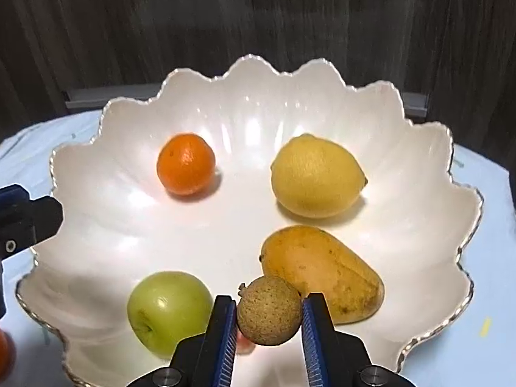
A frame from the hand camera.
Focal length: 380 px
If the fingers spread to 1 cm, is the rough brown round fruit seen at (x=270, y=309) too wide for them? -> Yes.
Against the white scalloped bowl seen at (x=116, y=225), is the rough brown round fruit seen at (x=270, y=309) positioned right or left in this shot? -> Right.
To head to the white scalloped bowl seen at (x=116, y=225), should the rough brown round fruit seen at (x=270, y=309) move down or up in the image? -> Up.
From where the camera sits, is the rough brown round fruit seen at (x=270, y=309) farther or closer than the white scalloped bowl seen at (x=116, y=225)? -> Closer.
